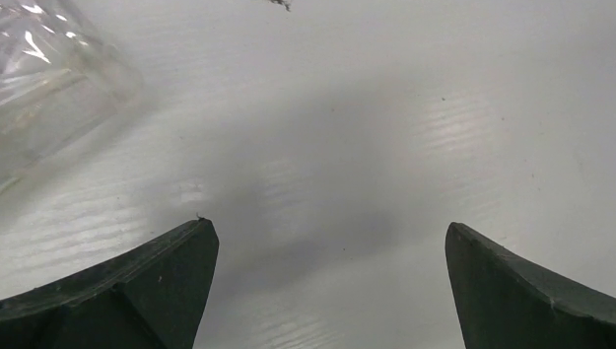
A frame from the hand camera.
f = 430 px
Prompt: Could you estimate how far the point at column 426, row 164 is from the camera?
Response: 20.9 centimeters

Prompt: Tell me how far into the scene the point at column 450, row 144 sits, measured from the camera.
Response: 21.2 centimeters

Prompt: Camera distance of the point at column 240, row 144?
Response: 19.4 centimeters

